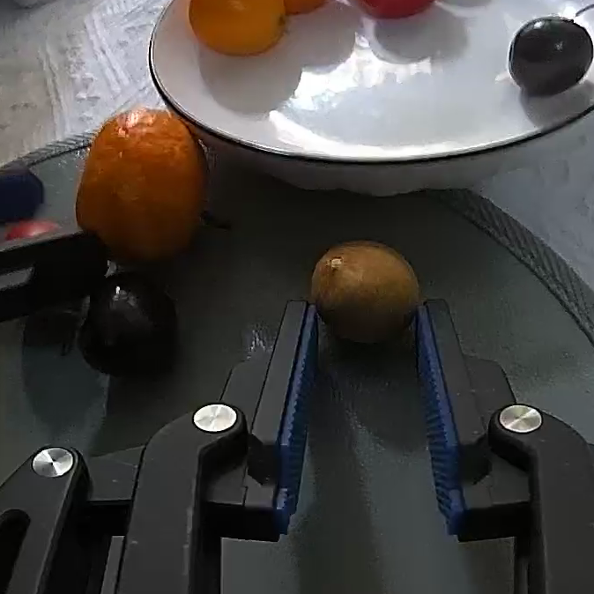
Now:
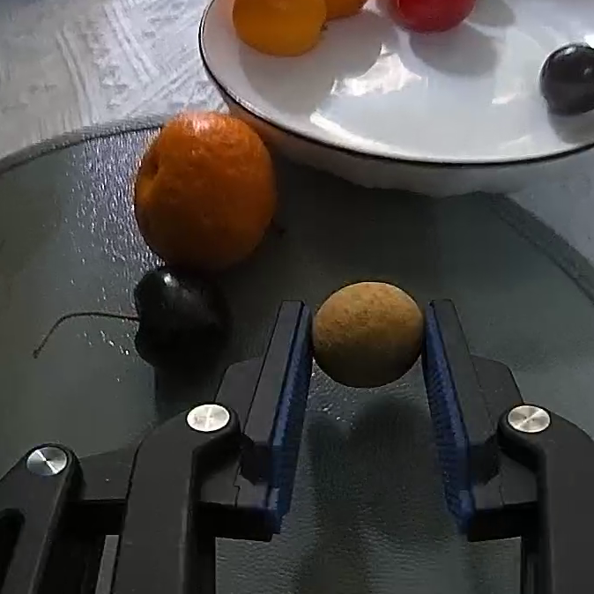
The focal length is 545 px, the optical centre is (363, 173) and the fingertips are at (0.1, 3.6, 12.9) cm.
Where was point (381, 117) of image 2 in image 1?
[342, 112]
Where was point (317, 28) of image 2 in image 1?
[275, 24]
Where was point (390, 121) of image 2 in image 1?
[352, 115]
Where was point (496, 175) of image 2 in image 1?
[459, 168]
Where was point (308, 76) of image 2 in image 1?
[268, 74]
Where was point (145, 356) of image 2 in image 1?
[92, 363]
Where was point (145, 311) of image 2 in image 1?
[90, 318]
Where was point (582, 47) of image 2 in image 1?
[554, 20]
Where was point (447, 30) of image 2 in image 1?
[414, 15]
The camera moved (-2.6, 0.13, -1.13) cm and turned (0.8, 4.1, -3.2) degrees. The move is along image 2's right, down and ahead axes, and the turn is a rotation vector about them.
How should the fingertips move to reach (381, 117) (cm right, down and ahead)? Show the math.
Same point in image 1: (342, 112)
Lens distortion: small
Corrected for the turn = (342, 112) rotated by (-0.8, -4.1, 3.2) degrees = (306, 117)
Disparity in x = 306 - 381 = -75 px
Pixels from centre = 306 - 363 = -57 px
Depth = (focal length * move right - pixels from centre * move ahead) / disparity = (545 * (-2.6) - (-57) * (-1.13)) / (-75) = (-1417 - 64.41) / (-75) = -1481.41 / (-75) = 19.8 cm
Right of the camera = (x - centre x) * depth / focal length = (381 - 363) * 19.8 / 545 = 0.7 cm
Down from the camera = (y - centre y) * depth / focal length = (117 - 173) * 19.8 / 545 = -2.0 cm
Offset = (right, down, depth) - fingertips = (0.7, -2.0, 19.8) - (0.1, 3.6, 12.9) = (0.6, -5.6, 6.9) cm
Is that point where the fingertips would close? no
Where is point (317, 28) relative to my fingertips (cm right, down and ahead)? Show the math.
Same point in image 1: (275, 24)
Lens distortion: small
Corrected for the turn = (275, 24) rotated by (-0.8, -4.1, 3.2) degrees = (243, 24)
Disparity in x = 243 - 317 = -74 px
Pixels from centre = 243 - 363 = -120 px
Depth = (focal length * move right - pixels from centre * move ahead) / disparity = (545 * (-2.6) - (-120) * (-1.13)) / (-74) = (-1417 - 135.6) / (-74) = -1552.6 / (-74) = 21.0 cm
Right of the camera ≈ -1.8 cm
Down from the camera ≈ -5.8 cm
Offset = (right, down, depth) - fingertips = (-1.8, -5.8, 21.0) - (0.1, 3.6, 12.9) = (-1.9, -9.4, 8.1) cm
Is that point where the fingertips would close? no
